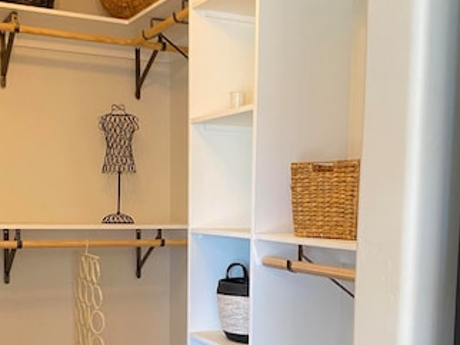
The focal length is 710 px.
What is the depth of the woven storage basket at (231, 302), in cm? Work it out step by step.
Edges: (233, 262), (232, 341)
Physical size ≈ 27.6 cm
Size in pixels = √((233 − 232)² + (341 − 262)²) = 79 px
Distance from the camera = focal length × physical size / size in pixels = 710 × 27.6 / 79 = 248.1 cm
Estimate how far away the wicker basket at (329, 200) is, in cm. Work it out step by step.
Edges: (325, 161), (325, 239)
Physical size ≈ 21.8 cm
Size in pixels = 239 − 161 = 78 px
Distance from the camera = focal length × physical size / size in pixels = 710 × 21.8 / 78 = 198.4 cm
